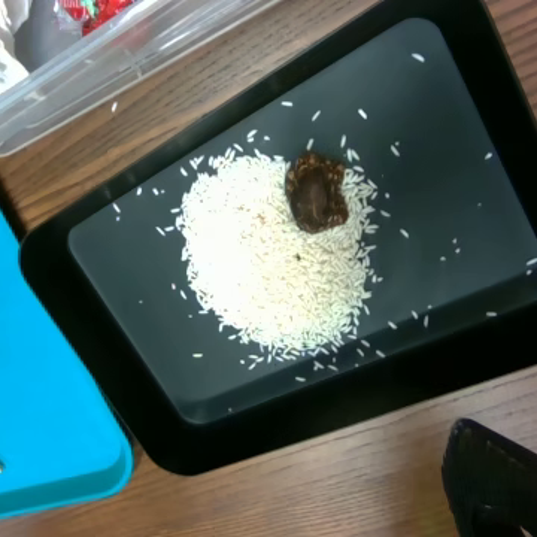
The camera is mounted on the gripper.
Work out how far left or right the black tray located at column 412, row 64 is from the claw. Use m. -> right 0.099
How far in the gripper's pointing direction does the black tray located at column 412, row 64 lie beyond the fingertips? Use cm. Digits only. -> 18.7
